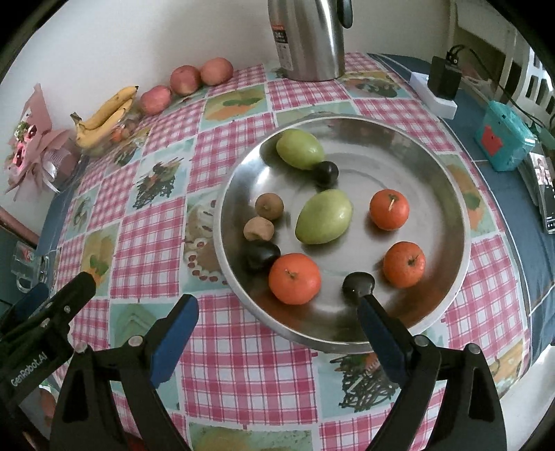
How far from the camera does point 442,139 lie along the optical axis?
8.19 inches

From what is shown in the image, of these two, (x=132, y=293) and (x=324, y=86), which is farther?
(x=324, y=86)

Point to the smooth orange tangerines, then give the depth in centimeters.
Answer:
(294, 278), 14.9 centimeters

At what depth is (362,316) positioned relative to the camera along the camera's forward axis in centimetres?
9.8

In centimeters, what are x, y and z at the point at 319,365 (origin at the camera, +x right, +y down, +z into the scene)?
(3.5, 10.2, 14.7)

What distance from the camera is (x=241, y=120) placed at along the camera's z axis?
28.8 centimetres

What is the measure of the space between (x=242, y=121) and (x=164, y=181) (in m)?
0.146

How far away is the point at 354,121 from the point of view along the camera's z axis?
205 mm

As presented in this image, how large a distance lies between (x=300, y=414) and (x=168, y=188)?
301mm

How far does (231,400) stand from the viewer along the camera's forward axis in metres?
0.144

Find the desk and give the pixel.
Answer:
(242,364)

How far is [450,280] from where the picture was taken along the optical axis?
0.124 metres

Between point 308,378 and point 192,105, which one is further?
point 192,105

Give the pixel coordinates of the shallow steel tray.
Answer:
(451, 194)

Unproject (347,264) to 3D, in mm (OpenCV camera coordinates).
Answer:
(61, 22, 178)

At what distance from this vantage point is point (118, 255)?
0.780 ft

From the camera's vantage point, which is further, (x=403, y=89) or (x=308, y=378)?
(x=403, y=89)

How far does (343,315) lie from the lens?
0.522ft

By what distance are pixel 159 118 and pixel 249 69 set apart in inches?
9.40

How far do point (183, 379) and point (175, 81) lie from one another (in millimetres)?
548
